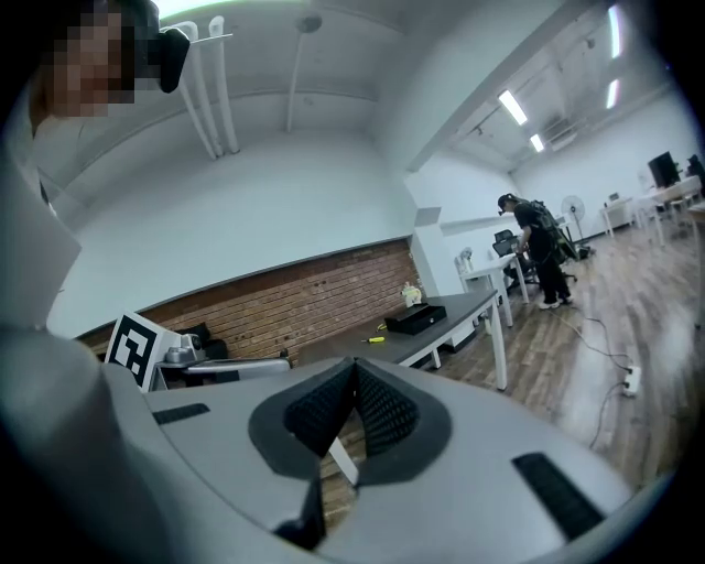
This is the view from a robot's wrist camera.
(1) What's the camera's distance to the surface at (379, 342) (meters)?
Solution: 0.801 m
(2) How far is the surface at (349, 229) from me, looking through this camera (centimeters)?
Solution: 150.3 cm
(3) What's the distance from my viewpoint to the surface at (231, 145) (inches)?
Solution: 45.9 in
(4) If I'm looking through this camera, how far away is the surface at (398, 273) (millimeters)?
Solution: 1728 mm
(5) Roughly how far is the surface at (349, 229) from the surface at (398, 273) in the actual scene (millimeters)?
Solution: 686 mm
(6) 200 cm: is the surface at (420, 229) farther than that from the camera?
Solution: No
